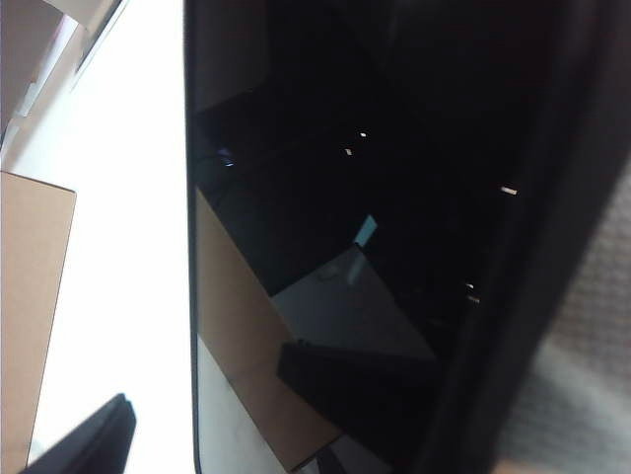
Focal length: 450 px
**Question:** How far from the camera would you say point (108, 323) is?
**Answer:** 10.7 in.

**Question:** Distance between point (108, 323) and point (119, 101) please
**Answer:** 8.0 in.

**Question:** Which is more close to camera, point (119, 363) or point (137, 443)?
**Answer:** Point (137, 443).

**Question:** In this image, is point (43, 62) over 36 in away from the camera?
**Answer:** No.

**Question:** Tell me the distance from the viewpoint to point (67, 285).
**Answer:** 13.9 in.

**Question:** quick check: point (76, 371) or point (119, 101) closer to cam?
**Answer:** Point (76, 371).

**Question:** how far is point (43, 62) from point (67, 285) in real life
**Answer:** 20.1 in.

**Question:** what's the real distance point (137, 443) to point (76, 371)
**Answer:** 4.4 in.

